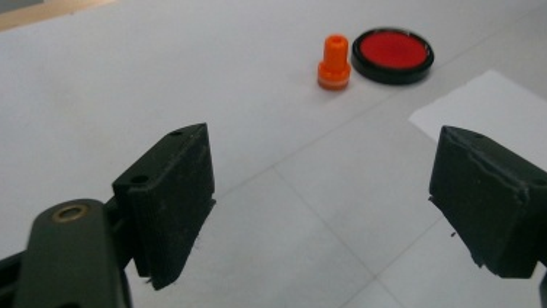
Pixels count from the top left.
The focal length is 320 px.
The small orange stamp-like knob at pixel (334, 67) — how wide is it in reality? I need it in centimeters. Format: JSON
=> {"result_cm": 2.0}
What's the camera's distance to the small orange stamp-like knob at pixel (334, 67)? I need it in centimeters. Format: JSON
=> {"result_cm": 23.9}
